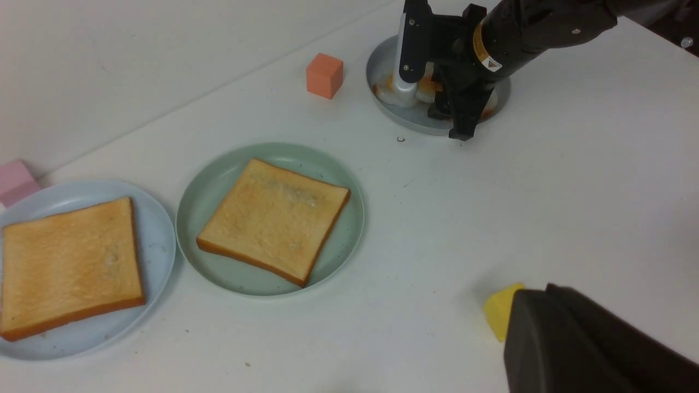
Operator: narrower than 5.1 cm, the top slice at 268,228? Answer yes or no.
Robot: no
